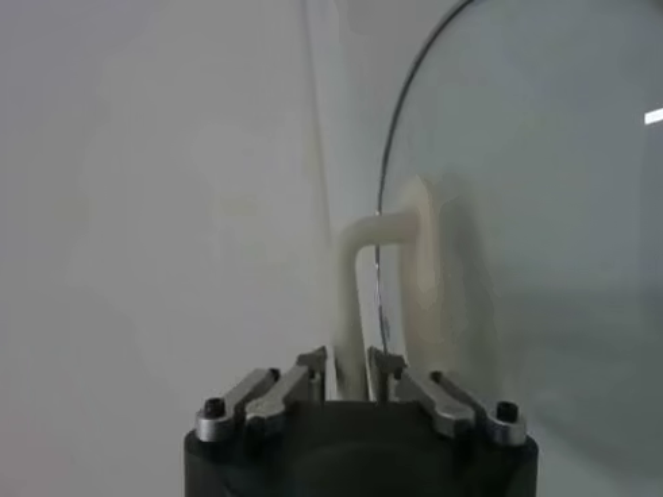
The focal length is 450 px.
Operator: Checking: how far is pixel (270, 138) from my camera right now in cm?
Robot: 58.1 centimetres.
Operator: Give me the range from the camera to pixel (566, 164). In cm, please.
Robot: 15.3 centimetres.
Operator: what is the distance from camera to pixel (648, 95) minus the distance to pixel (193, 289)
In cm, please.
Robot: -41.5 centimetres.
